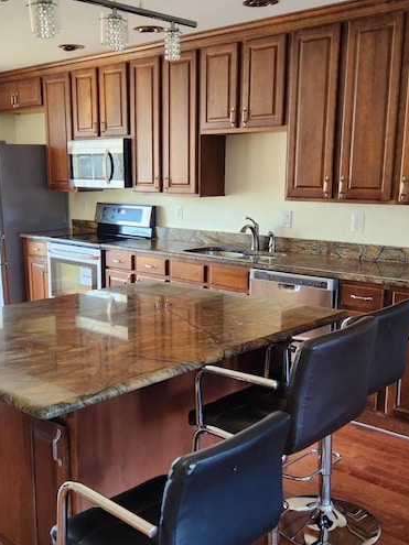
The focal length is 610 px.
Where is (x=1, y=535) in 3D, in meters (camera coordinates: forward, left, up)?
(2.37, 0.82, -1.06)

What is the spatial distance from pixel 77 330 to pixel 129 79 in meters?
3.18

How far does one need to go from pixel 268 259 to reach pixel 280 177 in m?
0.67

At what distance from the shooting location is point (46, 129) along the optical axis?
561cm

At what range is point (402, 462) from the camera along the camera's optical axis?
10.5ft

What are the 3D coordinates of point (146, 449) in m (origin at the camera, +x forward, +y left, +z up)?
(2.11, 0.21, -0.62)

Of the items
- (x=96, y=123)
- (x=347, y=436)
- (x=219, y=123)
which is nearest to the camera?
(x=347, y=436)

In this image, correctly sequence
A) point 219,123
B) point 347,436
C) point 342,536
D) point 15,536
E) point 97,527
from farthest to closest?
point 219,123 > point 347,436 > point 342,536 > point 15,536 > point 97,527

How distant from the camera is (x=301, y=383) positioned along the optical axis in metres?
1.78

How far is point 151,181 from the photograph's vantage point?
188 inches

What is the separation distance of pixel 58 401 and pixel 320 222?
3068 millimetres

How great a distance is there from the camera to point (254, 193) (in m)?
4.55

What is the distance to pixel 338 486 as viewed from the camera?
294cm

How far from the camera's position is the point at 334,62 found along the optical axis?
3.65 m

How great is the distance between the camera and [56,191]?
578 centimetres

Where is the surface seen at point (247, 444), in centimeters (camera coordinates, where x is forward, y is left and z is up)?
(126, -9, -36)

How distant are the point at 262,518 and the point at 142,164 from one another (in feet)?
12.3

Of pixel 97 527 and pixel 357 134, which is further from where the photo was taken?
pixel 357 134

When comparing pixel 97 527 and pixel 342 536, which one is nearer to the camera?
pixel 97 527

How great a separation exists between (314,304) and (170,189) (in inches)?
63.2

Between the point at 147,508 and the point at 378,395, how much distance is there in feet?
7.50

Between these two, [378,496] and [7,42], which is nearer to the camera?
[378,496]

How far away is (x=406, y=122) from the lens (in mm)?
3423
